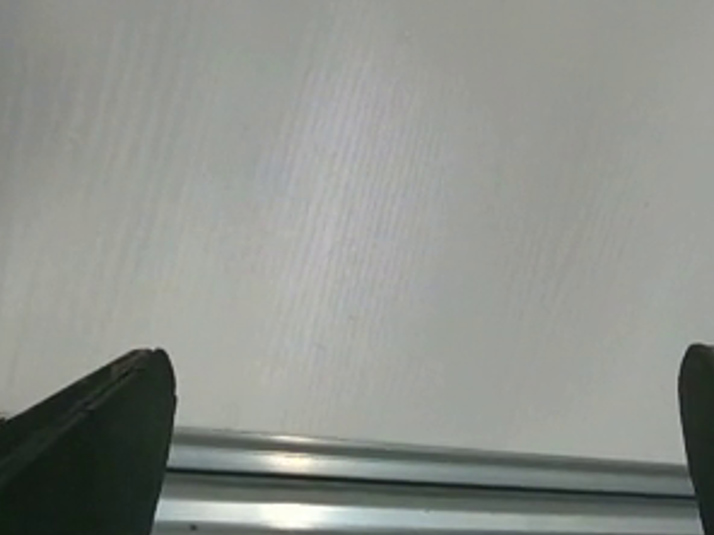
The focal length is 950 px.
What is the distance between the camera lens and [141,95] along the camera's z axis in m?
0.326

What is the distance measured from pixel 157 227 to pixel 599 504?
0.858 feet

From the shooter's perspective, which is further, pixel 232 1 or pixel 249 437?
pixel 249 437

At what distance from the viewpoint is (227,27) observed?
329 mm

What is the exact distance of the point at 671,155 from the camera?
0.414m

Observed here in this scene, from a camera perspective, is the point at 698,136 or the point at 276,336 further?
the point at 698,136

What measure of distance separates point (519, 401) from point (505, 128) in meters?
0.125

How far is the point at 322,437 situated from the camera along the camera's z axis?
391 millimetres

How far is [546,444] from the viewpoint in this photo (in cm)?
43.6

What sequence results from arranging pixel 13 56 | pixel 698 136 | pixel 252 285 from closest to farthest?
pixel 13 56, pixel 252 285, pixel 698 136

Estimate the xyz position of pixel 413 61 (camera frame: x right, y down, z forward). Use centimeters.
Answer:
(2.2, -7.9, 35.7)

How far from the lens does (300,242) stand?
36.2 centimetres

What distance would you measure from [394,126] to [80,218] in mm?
120

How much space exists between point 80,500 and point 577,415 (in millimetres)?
355

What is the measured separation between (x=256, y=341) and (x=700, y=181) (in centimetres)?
21.6

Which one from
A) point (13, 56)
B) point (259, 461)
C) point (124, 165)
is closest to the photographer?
point (13, 56)

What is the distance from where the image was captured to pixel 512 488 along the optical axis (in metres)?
0.439

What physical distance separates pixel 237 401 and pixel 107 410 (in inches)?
9.97

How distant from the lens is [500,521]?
441 millimetres

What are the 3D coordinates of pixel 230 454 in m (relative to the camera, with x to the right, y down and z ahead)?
(-0.050, 0.074, 0.378)

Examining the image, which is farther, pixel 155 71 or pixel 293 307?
pixel 293 307

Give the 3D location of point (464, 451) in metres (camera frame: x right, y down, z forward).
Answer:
(0.048, 0.082, 0.420)

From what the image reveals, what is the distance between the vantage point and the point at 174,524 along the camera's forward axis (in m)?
0.379
